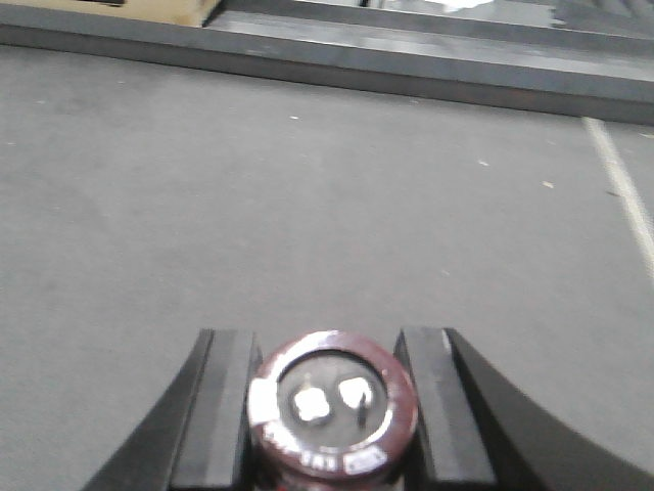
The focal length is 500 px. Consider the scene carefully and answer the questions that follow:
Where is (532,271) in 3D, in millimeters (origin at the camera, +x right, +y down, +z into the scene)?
(247, 51, 605)

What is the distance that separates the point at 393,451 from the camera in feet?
0.269

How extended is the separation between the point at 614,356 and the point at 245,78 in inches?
26.83

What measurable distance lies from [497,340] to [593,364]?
0.318ft

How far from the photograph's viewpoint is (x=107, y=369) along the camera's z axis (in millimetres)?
471

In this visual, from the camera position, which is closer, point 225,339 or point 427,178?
point 225,339

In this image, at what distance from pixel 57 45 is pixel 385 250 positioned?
0.715 meters

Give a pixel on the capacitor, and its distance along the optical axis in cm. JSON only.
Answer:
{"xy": [332, 410], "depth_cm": 8.8}

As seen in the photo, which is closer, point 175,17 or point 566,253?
point 566,253

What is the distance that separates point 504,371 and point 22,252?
527mm

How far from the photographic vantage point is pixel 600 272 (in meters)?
0.612

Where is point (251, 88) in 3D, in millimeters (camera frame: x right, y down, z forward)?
(-125, -237, 848)

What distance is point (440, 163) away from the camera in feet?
2.448

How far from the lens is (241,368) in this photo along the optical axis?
0.095 meters

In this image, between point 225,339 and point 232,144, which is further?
point 232,144

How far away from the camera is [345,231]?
2.057 ft

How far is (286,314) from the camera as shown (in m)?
0.531

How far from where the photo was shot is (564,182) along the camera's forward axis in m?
0.735
